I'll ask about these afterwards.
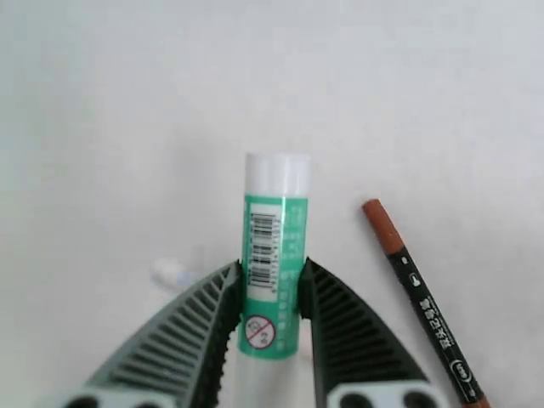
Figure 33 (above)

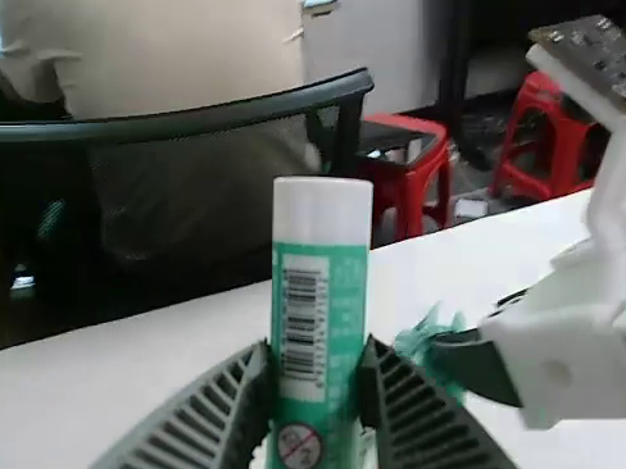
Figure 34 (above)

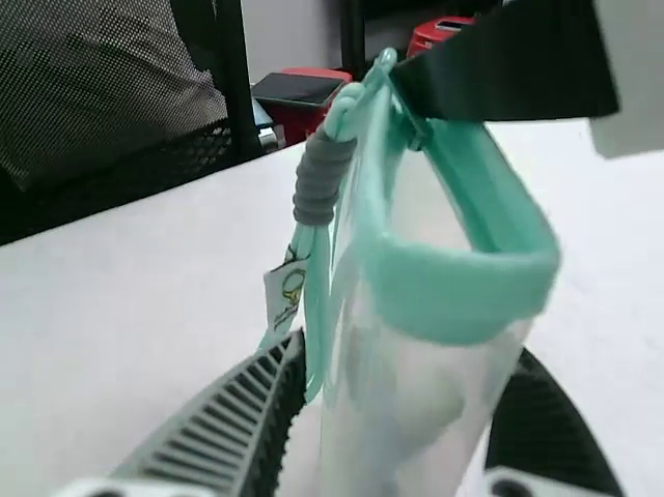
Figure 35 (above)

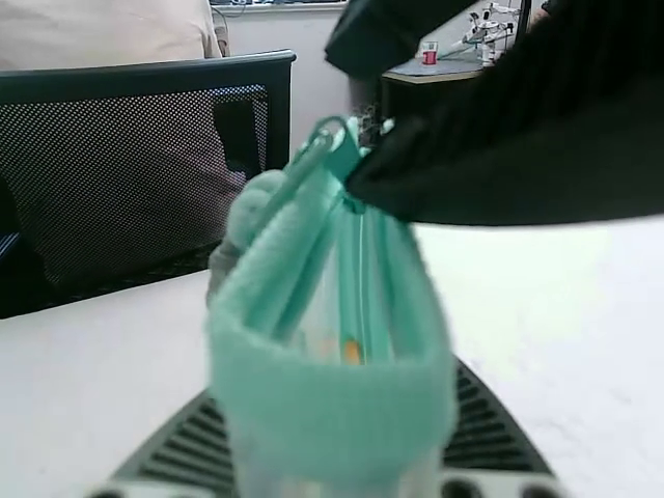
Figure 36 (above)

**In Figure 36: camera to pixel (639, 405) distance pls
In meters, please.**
0.276 m

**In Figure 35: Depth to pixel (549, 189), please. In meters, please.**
0.394 m

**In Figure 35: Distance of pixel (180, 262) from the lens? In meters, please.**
0.403 m

